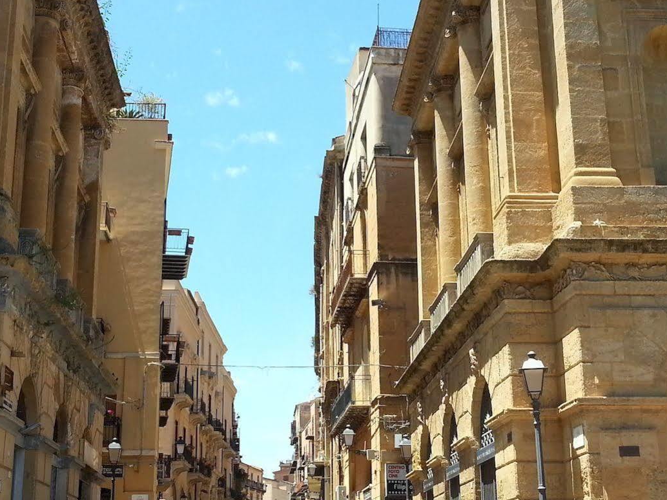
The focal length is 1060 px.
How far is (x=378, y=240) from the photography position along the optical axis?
34180mm

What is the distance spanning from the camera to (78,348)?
75.3ft

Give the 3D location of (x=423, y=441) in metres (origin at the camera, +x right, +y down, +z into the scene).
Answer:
(2.21, 4.73, 26.21)

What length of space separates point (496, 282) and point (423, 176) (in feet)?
34.1

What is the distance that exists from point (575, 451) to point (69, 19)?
1459cm

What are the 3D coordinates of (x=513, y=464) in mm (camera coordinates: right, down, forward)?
(2826, 3385, 16765)

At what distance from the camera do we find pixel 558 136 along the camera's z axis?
18.1m

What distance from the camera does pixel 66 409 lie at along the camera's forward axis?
22537mm

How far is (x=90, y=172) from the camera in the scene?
2768cm

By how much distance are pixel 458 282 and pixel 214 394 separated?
164ft

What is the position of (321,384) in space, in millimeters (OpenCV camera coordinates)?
(-709, 7684, 60684)

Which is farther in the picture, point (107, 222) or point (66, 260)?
point (107, 222)

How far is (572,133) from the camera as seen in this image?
17227 millimetres

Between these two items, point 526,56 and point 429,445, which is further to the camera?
point 429,445

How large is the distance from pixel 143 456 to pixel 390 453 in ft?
28.8

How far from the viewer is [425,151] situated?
27.9m

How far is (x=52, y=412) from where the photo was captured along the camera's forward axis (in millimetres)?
20692

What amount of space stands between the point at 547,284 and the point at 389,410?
1588 centimetres

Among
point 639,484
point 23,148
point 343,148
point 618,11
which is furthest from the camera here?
point 343,148

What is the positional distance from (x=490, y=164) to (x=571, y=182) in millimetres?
4329

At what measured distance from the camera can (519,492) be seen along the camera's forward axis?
16602 mm

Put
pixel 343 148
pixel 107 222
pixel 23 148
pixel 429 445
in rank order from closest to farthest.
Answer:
1. pixel 23 148
2. pixel 429 445
3. pixel 107 222
4. pixel 343 148

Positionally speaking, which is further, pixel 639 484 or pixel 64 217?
pixel 64 217
